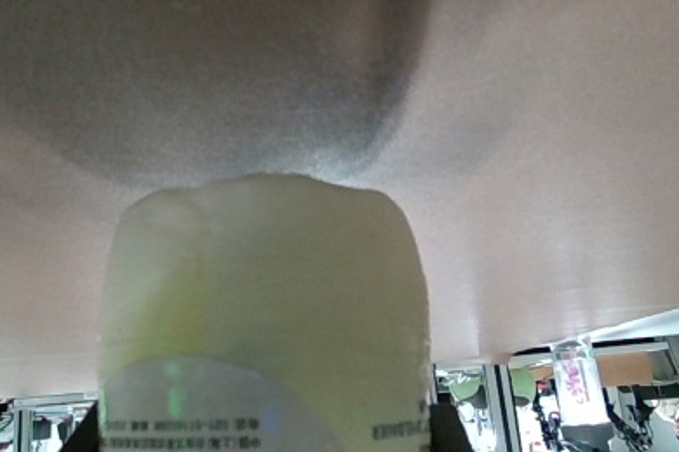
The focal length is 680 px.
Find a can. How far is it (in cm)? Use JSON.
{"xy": [265, 383], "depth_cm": 11.7}
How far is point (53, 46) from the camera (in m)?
0.103
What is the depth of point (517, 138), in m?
0.160
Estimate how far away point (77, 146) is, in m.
0.140
